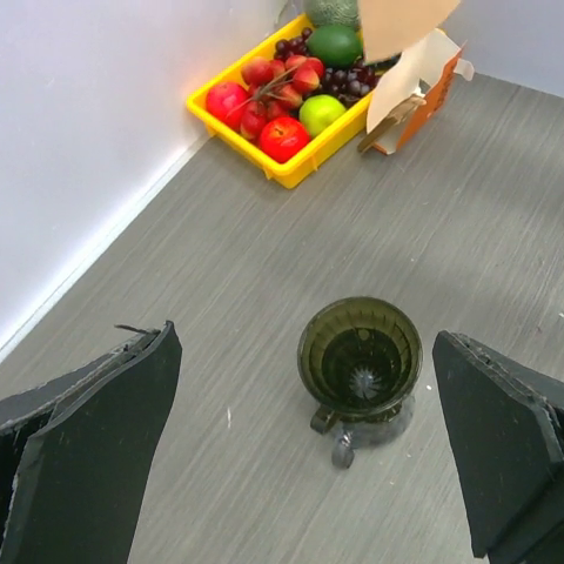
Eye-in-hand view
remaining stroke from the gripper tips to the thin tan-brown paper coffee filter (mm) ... 289
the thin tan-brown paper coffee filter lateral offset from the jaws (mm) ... 63 right
